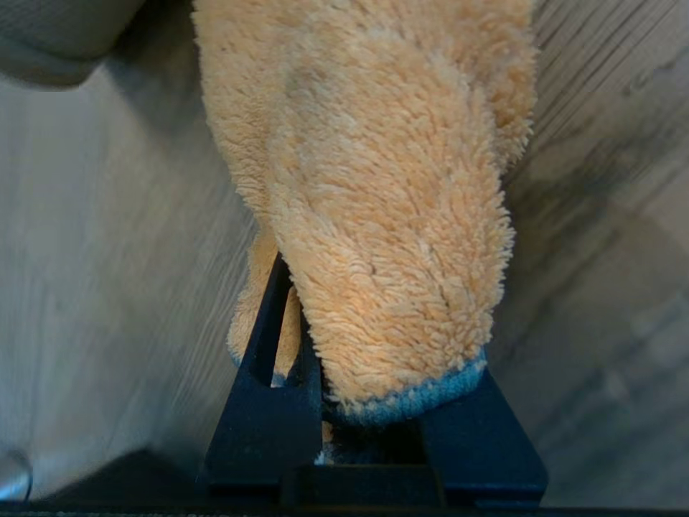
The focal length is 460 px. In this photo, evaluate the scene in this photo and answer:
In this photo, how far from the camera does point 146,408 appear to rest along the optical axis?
395 millimetres

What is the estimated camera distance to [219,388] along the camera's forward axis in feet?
1.054

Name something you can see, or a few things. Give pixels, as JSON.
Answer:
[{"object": "cloth", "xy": [380, 216]}]

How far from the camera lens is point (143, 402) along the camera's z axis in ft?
1.309

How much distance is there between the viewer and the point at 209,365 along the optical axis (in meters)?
0.326

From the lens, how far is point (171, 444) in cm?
37.6

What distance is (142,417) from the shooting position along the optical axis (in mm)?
401

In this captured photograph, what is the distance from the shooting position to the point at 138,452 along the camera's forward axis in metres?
0.395
